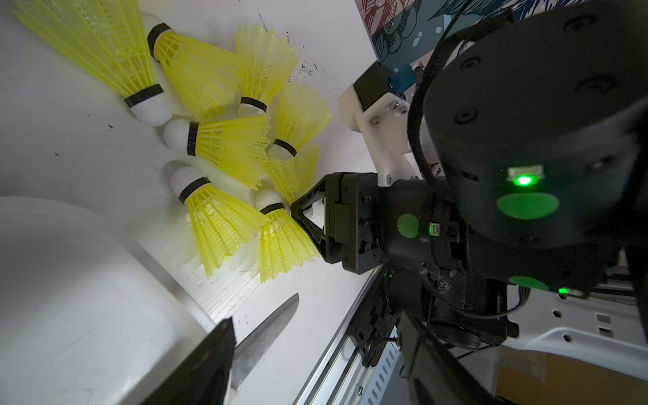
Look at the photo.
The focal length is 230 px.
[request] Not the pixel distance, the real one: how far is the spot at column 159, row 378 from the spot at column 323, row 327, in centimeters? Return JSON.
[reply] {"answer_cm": 16.2}
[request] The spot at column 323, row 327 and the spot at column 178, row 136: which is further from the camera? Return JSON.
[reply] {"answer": "spot at column 323, row 327"}
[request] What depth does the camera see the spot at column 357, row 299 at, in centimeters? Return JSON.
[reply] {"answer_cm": 31.5}
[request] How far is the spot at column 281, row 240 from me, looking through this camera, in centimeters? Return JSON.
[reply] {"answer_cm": 20.3}
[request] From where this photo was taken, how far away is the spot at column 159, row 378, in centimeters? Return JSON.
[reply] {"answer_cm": 16.8}
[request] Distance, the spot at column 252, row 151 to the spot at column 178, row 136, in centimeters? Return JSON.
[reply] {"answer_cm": 5.6}
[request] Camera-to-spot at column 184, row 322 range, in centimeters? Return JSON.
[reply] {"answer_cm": 18.2}
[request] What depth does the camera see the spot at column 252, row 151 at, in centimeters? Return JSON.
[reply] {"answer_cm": 19.1}
